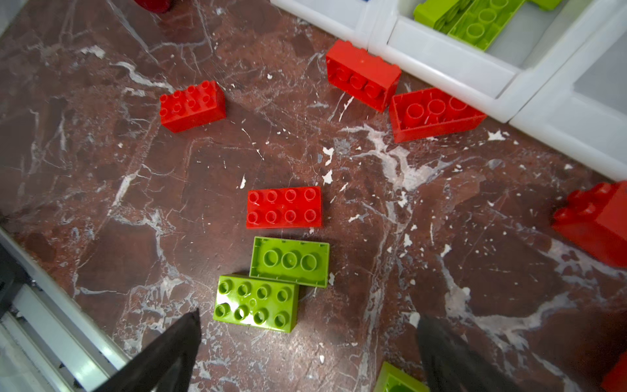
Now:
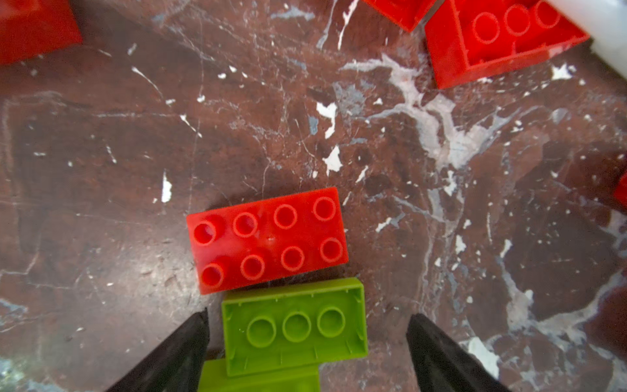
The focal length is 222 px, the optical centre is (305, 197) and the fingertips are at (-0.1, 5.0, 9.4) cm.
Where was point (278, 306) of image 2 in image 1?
[282, 245]
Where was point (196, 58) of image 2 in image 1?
[269, 125]
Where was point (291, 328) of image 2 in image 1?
[287, 260]
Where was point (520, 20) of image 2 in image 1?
[438, 107]
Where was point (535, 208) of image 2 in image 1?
[473, 226]
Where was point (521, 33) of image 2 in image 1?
[439, 113]
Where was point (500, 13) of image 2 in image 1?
[425, 104]
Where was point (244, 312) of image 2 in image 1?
[264, 244]
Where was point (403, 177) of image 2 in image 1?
[370, 191]
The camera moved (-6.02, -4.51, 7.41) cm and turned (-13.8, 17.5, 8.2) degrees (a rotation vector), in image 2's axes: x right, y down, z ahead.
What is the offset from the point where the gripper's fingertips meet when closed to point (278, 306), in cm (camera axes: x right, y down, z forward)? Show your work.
In image 1: (282, 245)
Lens distortion: small
Without the rotation = (282, 245) rotated by (13.8, -17.5, -8.2) degrees = (214, 200)
Disparity in y = 200 - 306 = -106 px
Pixels from centre = 200 - 197 = 3 px
Depth = (focal length * move down - pixels from centre * move ahead) / disparity = (222 * (-4.51) - 3 * 7.41) / (-106) = (-1001.22 - 22.23) / (-106) = -1023.45 / (-106) = 9.7 cm
Right of the camera ~ -1.2 cm
Down from the camera ~ 4.5 cm
Offset = (right, down, depth) - fingertips = (-1.2, 4.5, 9.7) - (-0.1, 5.0, 9.4) = (-1.1, -0.5, 0.3) cm
Between the fingers? yes
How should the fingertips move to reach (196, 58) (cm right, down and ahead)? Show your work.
In image 1: (269, 125)
Lens distortion: small, but non-square pixels can throw off triangulation
Depth by eye ~ 10.8 cm
Right of the camera ~ -5.3 cm
Down from the camera ~ -6.4 cm
Offset = (right, down, depth) - fingertips = (-5.3, -6.4, 10.8) - (-0.1, 5.0, 9.4) = (-5.2, -11.4, 1.4) cm
Between the fingers? no
